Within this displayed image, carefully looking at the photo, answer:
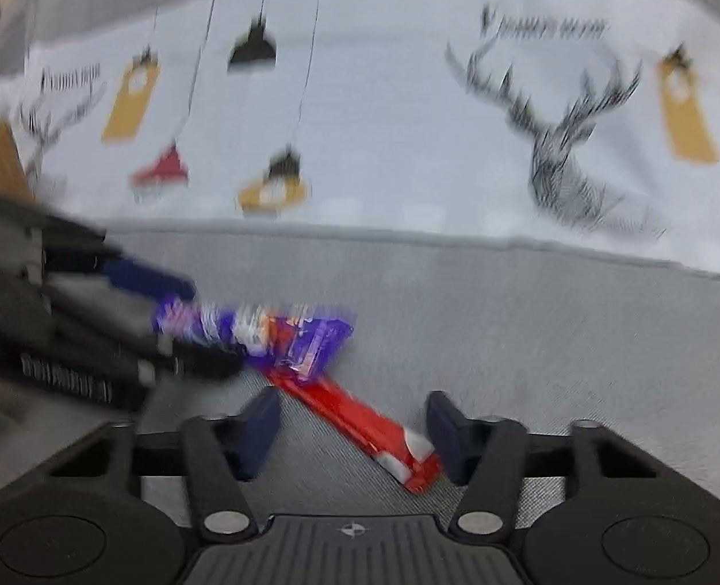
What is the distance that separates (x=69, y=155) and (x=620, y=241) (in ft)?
1.938

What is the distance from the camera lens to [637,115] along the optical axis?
0.303 meters

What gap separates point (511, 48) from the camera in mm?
336

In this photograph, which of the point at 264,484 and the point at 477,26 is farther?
the point at 477,26

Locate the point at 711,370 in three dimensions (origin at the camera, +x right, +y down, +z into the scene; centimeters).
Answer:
(19.6, 4.3, 17.7)

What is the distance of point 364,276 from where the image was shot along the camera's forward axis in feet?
0.860

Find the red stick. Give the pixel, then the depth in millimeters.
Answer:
(358,423), 180 millimeters

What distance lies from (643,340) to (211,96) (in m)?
0.434

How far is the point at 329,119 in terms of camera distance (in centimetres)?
36.2

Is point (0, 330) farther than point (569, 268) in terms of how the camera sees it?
No

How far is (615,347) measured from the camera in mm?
200

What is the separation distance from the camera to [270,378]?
202 millimetres

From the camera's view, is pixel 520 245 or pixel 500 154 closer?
pixel 520 245

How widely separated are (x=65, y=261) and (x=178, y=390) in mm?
89

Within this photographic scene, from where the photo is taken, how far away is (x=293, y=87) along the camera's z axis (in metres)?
0.375

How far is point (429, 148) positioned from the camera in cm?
33.9

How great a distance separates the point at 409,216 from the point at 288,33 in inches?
9.85

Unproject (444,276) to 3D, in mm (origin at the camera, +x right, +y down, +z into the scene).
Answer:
(51, -10, 256)
